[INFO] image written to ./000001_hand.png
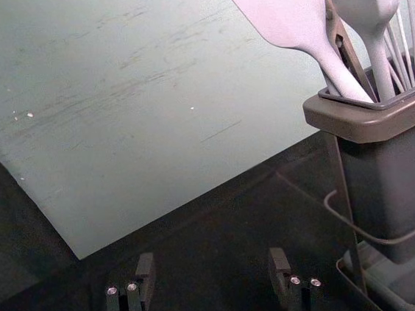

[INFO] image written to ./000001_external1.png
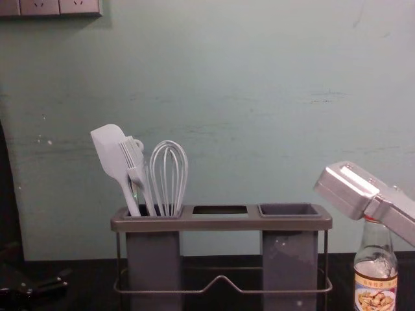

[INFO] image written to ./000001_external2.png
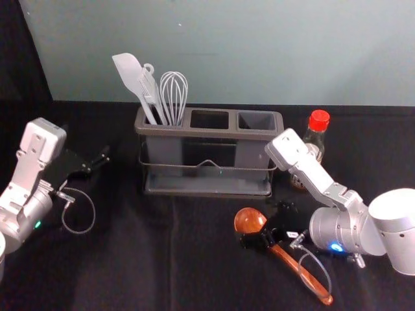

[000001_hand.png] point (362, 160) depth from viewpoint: 171 mm
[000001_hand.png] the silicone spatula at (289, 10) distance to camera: 150 mm
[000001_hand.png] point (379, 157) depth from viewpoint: 158 mm
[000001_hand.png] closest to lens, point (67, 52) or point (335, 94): point (335, 94)
